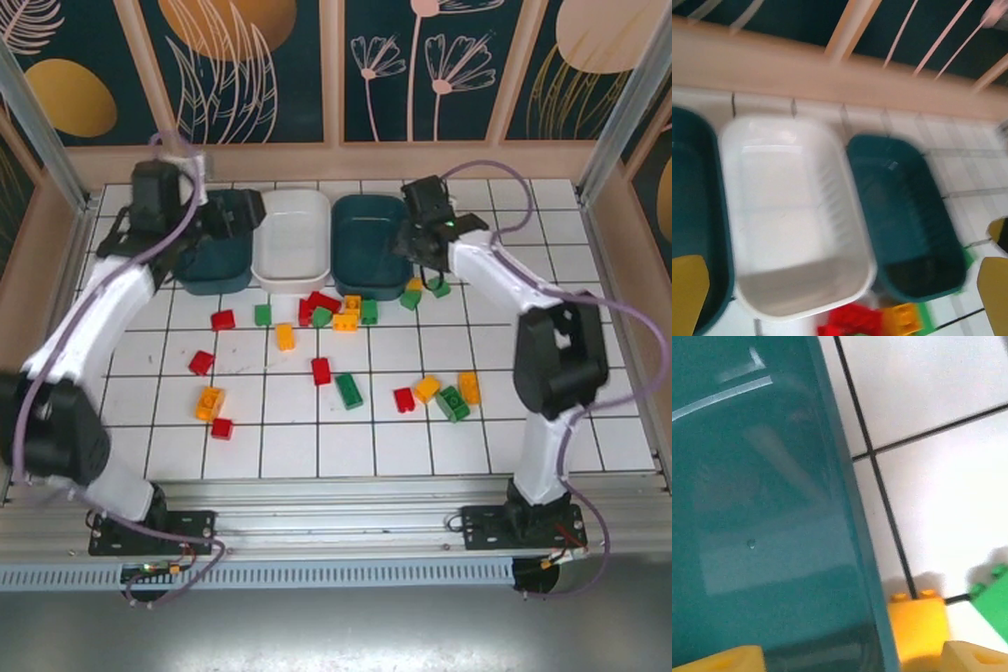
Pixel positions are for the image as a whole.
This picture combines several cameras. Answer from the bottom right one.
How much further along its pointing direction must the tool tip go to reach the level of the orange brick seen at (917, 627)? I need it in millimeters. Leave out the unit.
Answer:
82
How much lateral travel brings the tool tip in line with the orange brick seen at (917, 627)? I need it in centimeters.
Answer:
right by 3.7
